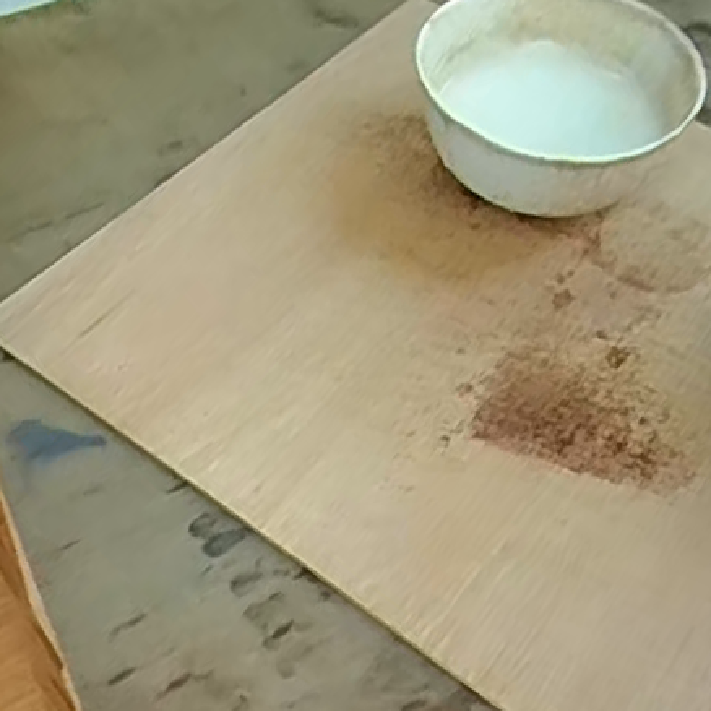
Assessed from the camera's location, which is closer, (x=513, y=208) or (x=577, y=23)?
(x=513, y=208)

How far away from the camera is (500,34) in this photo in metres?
0.602

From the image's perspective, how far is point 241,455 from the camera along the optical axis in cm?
45.3

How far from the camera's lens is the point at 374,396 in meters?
0.478

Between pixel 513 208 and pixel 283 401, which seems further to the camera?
pixel 513 208

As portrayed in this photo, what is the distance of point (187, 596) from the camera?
41.4cm

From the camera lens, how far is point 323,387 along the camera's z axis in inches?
18.67

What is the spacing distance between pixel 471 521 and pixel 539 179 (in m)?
0.189

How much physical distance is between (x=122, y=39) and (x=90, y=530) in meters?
0.383

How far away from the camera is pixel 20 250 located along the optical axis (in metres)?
0.533

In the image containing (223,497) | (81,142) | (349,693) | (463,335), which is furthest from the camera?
(81,142)

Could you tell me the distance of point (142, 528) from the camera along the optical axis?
43.3 cm

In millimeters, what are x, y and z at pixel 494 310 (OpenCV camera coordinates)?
(76, -24, 517)

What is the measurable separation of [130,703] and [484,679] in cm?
14.6

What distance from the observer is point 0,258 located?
53.2 cm

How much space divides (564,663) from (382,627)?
7.8 cm

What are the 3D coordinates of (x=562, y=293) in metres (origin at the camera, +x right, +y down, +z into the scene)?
(0.115, -0.035, 0.522)

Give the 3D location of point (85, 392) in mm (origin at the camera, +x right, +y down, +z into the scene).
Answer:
(-134, 18, 471)

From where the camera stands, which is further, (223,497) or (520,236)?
(520,236)

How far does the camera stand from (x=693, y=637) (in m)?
0.402

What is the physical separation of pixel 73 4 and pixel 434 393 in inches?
16.69

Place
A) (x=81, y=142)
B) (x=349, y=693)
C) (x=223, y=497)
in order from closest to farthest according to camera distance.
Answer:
(x=349, y=693)
(x=223, y=497)
(x=81, y=142)

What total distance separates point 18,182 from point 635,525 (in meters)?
0.398
